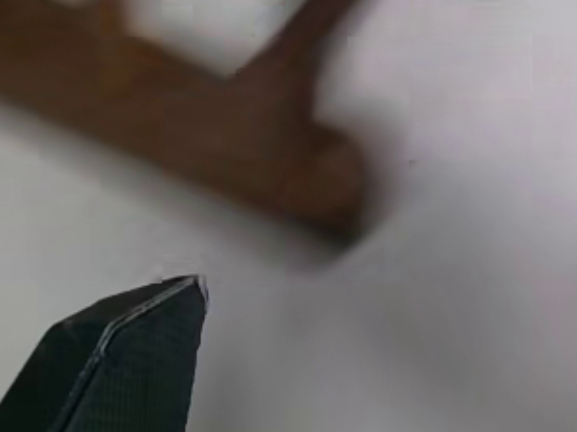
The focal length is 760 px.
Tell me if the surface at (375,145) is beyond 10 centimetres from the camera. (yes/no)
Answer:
Yes
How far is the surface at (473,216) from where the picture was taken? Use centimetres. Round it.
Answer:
That's 16 centimetres.
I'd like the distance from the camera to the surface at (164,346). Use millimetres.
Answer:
It's roughly 89 millimetres from the lens.
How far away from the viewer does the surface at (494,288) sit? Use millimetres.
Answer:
I'd say 145 millimetres.
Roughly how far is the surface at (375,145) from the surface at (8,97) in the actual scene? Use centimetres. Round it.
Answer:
Roughly 8 centimetres.
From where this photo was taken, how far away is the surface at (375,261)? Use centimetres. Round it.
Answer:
Its depth is about 15 centimetres.
